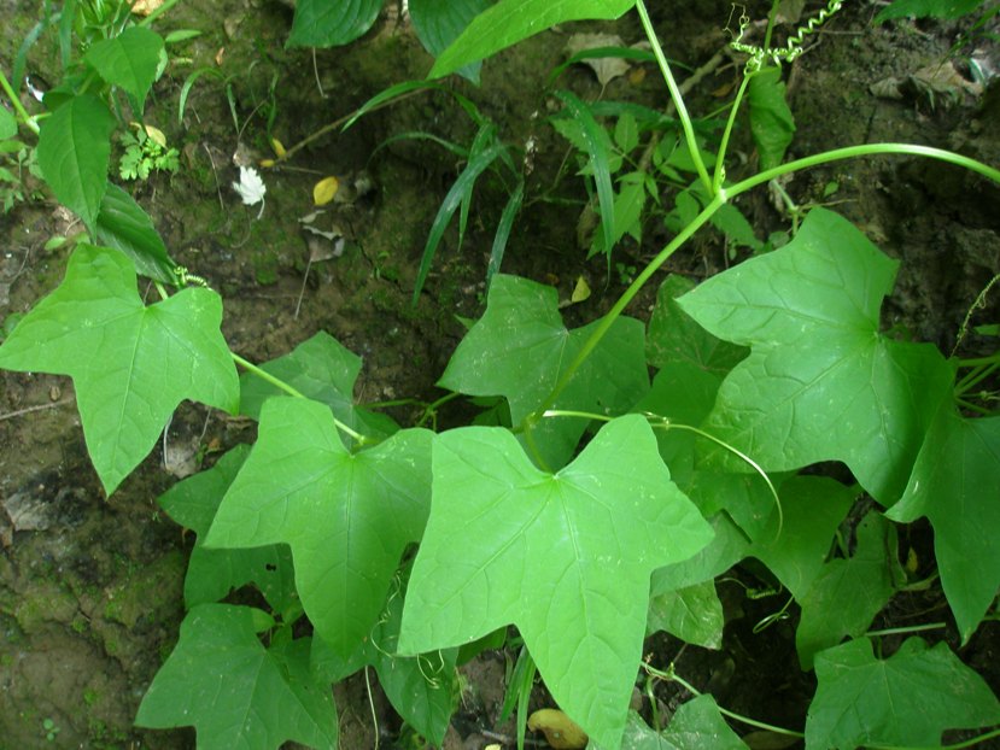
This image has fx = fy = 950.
Guess how far the clump of foliage near column 146, row 154 is from the lens. Measure in cm.
=> ~59.2 centimeters
Guess how far the dry fallen leaf near column 600, row 63 is from the lens. Measure in cm.
=> ~64.3 centimeters
Guess how far the spot at pixel column 396, row 118 is from the lens. Measure in cm.
=> ~62.7 centimeters
Guess how far the spot at pixel column 368, row 273 is from the lens. Measure in cm.
=> ~62.6 centimeters
Guess how far the spot at pixel column 925, row 381 is from the lens. Measure in cm.
=> ~43.0 centimeters
Guess how far the lobed leaf near column 820, row 361 is from the lens. Measure in cm.
=> ~42.5 centimeters
Could you estimate how far the leaf petiole near column 292, row 392 is from the camera in cm?
=> ~47.5 centimeters
